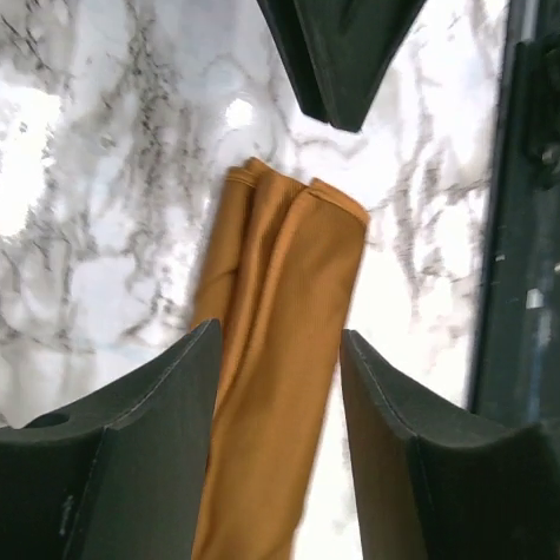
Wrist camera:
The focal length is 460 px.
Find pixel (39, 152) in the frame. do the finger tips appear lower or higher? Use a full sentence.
The finger tips are lower in the frame.
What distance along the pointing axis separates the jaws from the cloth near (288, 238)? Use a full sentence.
Along where the gripper points, the separation between its tips and the cloth near (288, 238) is 95 mm.
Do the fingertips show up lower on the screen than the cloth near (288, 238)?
Yes.
